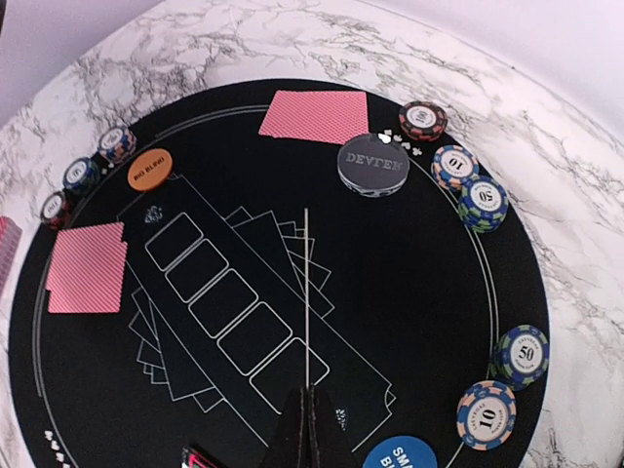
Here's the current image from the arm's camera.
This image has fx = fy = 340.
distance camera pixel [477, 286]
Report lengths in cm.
Seen from the camera, pixel [477, 286] lies at a depth of 22.1 cm.

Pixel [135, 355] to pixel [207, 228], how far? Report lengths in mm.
The vector from pixel [135, 355] to pixel [207, 228] has a length of 117 mm.

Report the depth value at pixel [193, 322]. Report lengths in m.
Pixel [193, 322] has a depth from the camera of 0.231 m.

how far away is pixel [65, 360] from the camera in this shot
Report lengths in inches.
Pixel [65, 360] sits 8.7 in from the camera.

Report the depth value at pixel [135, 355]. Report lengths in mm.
The distance from the camera to pixel [135, 355] is 222 mm.

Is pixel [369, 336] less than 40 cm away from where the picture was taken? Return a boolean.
True

